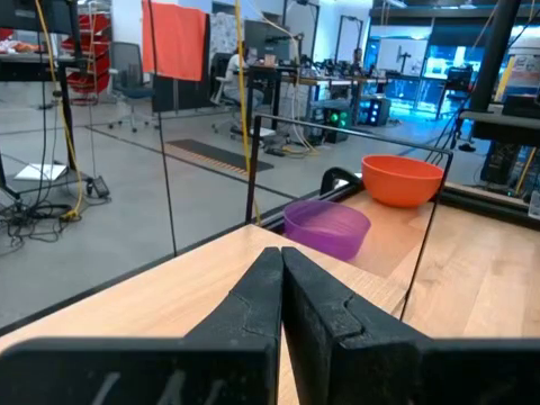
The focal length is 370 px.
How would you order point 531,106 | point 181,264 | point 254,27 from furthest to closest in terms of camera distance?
point 254,27, point 531,106, point 181,264

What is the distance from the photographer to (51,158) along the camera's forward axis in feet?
9.625

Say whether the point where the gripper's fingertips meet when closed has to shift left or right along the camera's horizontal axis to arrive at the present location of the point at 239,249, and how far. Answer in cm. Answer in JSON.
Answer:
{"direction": "left", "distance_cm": 3.8}

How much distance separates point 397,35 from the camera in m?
4.638

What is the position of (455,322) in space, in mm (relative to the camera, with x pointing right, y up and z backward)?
(190, -123, -382)

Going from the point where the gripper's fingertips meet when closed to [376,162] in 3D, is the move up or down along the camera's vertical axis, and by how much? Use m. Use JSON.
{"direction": "up", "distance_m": 0.099}

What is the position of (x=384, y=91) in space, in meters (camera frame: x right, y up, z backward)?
(1.429, 1.393, -4.672)

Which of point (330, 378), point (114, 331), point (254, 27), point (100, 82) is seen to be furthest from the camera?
point (100, 82)

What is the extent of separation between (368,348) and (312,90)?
14.705 feet

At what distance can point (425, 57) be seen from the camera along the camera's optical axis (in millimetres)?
4458

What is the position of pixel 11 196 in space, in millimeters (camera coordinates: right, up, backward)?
(-1627, 39, -2188)

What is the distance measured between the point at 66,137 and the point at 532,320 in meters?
2.969

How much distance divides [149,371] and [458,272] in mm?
518

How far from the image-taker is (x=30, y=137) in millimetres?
3330

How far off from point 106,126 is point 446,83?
12.878 feet

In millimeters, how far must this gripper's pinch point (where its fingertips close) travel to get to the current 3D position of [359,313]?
43

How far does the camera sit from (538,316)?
0.405m

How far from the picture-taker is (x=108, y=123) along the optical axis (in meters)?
4.253

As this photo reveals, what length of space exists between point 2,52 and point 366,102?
382.5 cm

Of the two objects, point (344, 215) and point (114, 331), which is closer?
point (114, 331)

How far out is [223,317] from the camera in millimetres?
65

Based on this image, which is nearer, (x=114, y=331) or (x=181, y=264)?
(x=114, y=331)

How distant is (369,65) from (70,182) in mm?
3941

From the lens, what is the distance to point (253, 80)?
377.8cm

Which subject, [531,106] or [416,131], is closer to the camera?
[531,106]

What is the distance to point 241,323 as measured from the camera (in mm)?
63

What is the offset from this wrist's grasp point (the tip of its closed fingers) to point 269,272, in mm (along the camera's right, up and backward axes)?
(-4, 3, 22)
